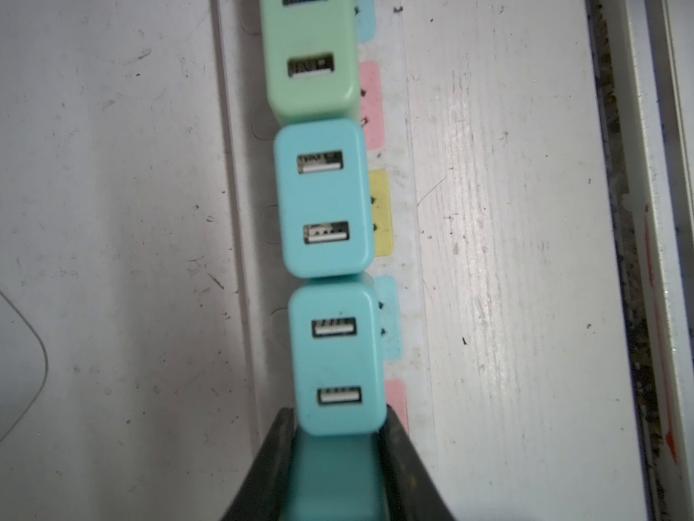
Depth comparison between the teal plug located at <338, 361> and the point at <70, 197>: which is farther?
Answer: The point at <70, 197>.
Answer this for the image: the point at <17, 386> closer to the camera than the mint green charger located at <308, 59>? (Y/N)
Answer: N.
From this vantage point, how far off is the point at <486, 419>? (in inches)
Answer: Approx. 6 in.
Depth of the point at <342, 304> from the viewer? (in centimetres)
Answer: Approx. 8 cm.
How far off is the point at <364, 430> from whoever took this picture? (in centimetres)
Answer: Approx. 8 cm.
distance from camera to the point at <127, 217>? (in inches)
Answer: Approx. 6 in.
